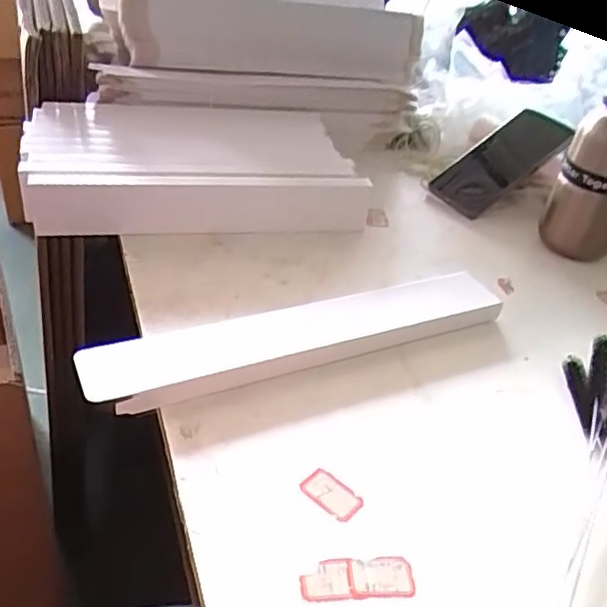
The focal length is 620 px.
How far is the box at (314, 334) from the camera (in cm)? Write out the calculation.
Edge pixels: (80, 387), (500, 301)
Real size parallel to the image plane ~ 32.6 cm
Size in the image = sqrt((500 - 80)**2 + (387 - 301)**2) = 429 px
Depth = focal length * real size / size in the image = 620 * 32.6 / 429 = 47.1 cm
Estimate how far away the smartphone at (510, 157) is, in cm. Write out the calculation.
Edge pixels: (446, 204), (555, 119)
Real size parallel to the image plane ~ 15.2 cm
Size in the image = sqrt((555 - 446)**2 + (204 - 119)**2) = 138 px
Depth = focal length * real size / size in the image = 620 * 15.2 / 138 = 68.3 cm
